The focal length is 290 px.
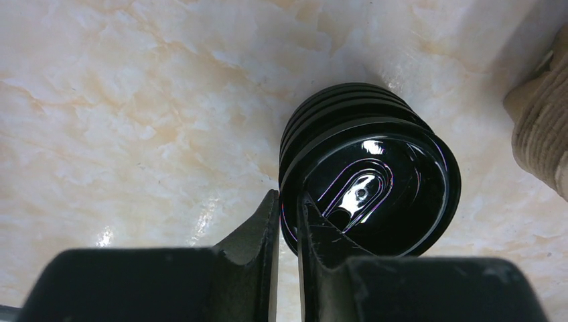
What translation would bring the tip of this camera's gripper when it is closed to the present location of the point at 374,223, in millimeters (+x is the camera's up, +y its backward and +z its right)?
(-16, -16, 49)

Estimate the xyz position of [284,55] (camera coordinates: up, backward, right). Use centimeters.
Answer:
(6.4, -17.4, -0.3)

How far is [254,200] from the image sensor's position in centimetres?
23.4

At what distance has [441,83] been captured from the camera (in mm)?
187

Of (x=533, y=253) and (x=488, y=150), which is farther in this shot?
(x=533, y=253)

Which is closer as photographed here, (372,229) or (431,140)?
(431,140)

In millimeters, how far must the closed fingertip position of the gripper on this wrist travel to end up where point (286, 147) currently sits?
29

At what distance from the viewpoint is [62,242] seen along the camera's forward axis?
0.252 metres

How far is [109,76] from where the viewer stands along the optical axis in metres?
0.177

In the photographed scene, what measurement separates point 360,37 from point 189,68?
0.104 m

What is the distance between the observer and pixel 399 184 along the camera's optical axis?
0.509 ft

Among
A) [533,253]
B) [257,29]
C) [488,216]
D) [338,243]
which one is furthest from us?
[533,253]

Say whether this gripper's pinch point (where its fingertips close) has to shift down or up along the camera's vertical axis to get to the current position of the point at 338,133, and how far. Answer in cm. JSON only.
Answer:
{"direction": "up", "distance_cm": 3.2}

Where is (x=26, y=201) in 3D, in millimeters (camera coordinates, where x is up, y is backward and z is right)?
(-32, -226, -208)

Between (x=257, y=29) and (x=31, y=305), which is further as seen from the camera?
(x=257, y=29)

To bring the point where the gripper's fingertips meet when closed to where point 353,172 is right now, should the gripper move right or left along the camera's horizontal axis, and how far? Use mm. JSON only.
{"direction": "right", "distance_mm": 33}

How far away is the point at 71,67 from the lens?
6.82 inches

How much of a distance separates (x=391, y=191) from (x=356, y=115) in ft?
0.151

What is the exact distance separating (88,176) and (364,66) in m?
0.213

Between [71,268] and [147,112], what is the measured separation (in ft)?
0.585

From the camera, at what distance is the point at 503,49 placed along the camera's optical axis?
0.177 metres

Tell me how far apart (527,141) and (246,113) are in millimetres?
163

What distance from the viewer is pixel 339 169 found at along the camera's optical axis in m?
0.148

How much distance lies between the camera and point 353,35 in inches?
6.66

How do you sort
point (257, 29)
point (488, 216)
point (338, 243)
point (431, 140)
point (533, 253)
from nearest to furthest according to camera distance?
point (338, 243)
point (431, 140)
point (257, 29)
point (488, 216)
point (533, 253)

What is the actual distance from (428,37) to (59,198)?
0.950 feet

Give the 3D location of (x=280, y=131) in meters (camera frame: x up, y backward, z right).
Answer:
(0.020, -0.202, -0.006)
